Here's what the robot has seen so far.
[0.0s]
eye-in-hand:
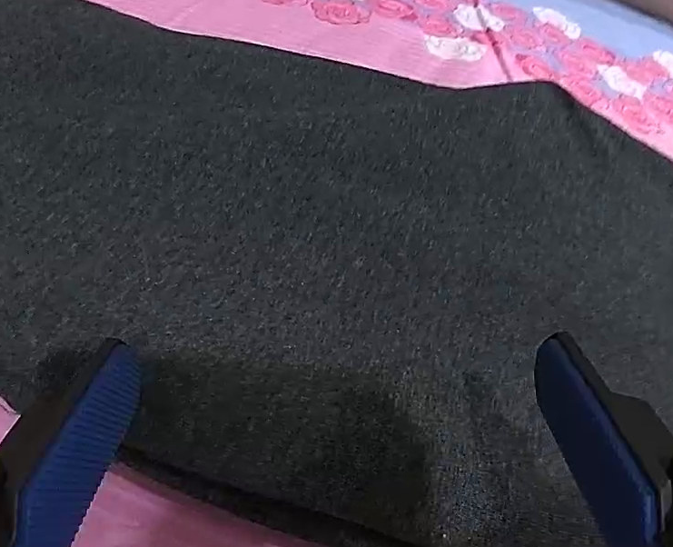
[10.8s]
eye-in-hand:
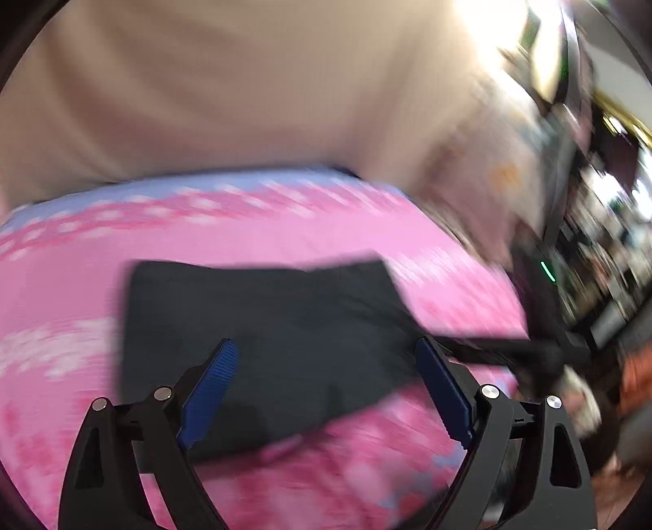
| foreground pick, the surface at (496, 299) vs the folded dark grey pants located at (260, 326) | the folded dark grey pants located at (260, 326) |
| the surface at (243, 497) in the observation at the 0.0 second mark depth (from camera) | 126 mm |
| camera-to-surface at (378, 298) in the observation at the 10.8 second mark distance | 317 mm |
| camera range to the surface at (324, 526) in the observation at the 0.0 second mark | 124 mm |
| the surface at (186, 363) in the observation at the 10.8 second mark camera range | 190 mm |
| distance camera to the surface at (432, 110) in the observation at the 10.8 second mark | 569 mm |
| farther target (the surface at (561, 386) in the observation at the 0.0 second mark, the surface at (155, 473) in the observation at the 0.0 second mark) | the surface at (155, 473) in the observation at the 0.0 second mark |
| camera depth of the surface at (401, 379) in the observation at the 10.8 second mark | 239 mm |
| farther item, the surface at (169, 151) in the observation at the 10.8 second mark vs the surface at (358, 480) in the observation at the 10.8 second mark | the surface at (169, 151) in the observation at the 10.8 second mark |
